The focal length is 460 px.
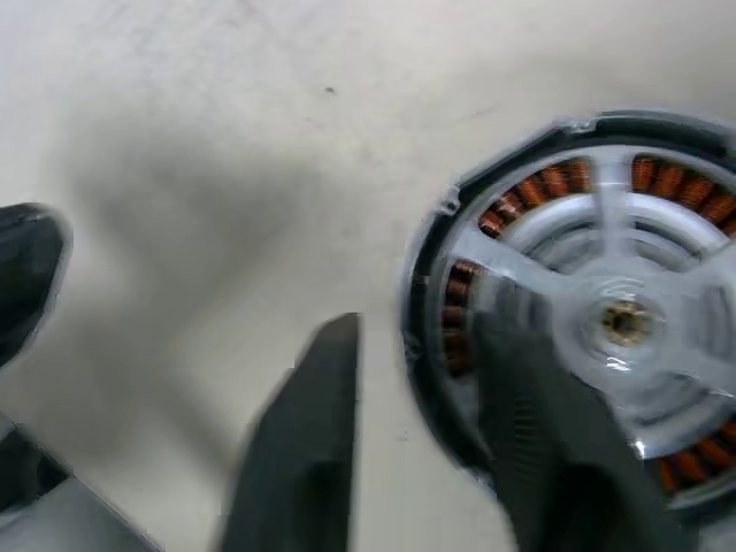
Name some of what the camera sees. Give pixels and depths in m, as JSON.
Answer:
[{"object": "motor housing", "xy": [587, 312], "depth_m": 0.093}, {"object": "pale spoked rotor", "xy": [627, 304], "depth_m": 0.091}]

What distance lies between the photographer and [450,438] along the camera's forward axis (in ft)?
0.320

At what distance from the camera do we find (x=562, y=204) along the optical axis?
96mm

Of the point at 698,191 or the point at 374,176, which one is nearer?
the point at 698,191

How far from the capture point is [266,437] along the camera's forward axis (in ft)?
0.209

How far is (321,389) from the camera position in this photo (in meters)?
0.070

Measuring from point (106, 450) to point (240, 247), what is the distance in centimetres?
8.7

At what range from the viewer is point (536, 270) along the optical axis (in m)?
0.096

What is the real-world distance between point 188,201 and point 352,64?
2.83 inches

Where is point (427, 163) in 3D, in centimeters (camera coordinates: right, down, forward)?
(1.9, -3.3, 13.4)

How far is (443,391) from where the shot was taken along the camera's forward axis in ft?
0.328

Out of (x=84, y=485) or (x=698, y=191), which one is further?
(x=84, y=485)

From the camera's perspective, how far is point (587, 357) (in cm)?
9.3

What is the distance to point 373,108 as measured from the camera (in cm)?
13.9

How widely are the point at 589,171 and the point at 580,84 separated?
0.146ft

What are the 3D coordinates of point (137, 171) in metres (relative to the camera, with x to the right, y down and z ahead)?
(-0.083, -0.038, 0.163)

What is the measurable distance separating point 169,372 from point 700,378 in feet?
0.483
